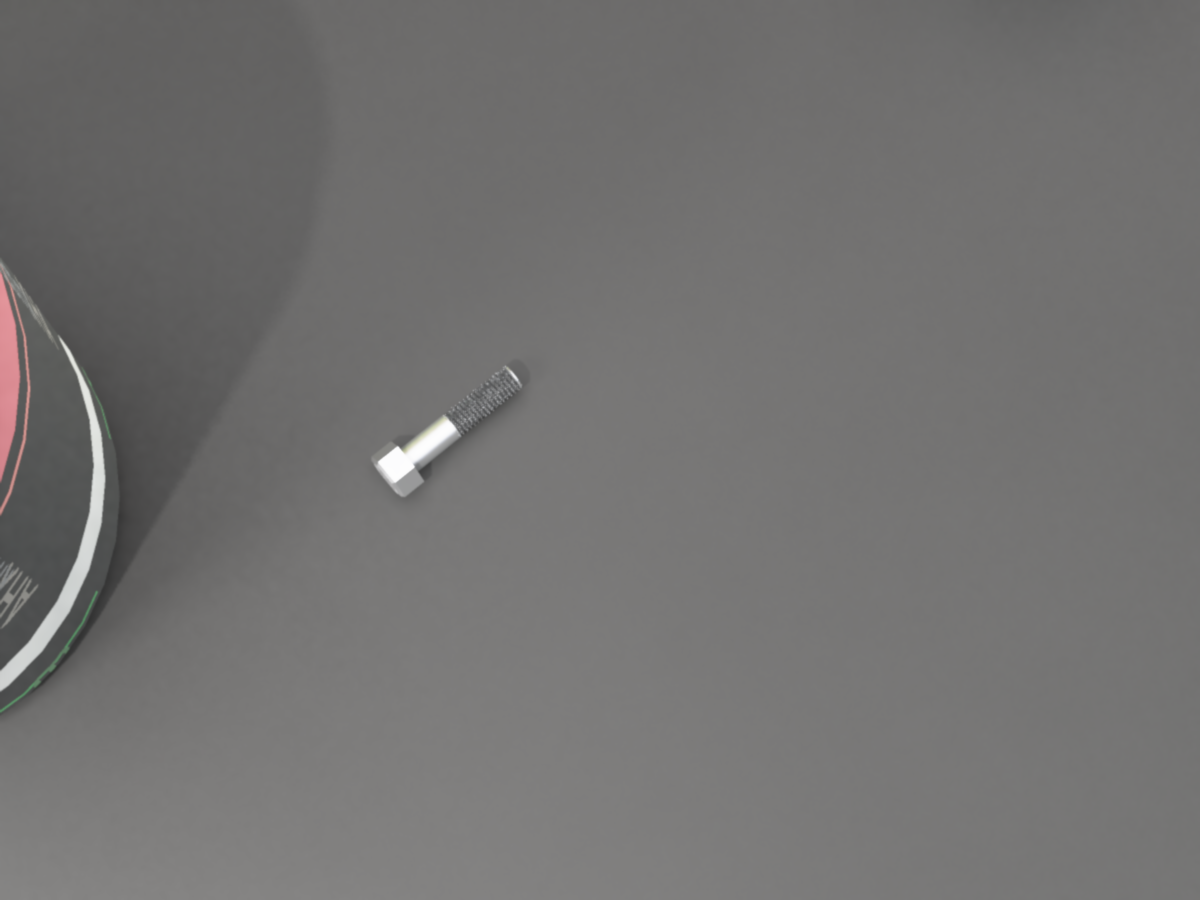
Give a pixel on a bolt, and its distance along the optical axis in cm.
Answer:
[441,433], 51.1 cm

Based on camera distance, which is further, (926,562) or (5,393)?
(926,562)

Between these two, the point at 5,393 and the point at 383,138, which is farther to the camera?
the point at 383,138

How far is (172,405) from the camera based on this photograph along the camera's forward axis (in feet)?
1.70

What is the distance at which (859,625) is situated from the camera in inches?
20.12

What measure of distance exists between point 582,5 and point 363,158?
1.86 inches

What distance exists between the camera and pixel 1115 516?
515 mm

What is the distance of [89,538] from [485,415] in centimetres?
7.1

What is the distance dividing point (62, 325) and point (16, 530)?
0.09 m

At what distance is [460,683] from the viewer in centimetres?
50.9

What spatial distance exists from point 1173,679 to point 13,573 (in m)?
0.19

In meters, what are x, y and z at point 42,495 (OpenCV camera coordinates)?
(-0.082, 0.007, 0.447)

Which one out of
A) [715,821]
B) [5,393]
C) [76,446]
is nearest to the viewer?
[5,393]

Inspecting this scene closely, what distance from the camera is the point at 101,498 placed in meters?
0.49

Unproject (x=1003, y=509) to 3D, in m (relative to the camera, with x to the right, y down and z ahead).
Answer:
(0.069, 0.010, 0.515)

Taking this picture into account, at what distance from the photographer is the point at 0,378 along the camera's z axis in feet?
1.34

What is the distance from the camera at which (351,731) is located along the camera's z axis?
50.8 centimetres

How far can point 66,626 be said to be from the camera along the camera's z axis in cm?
49.4
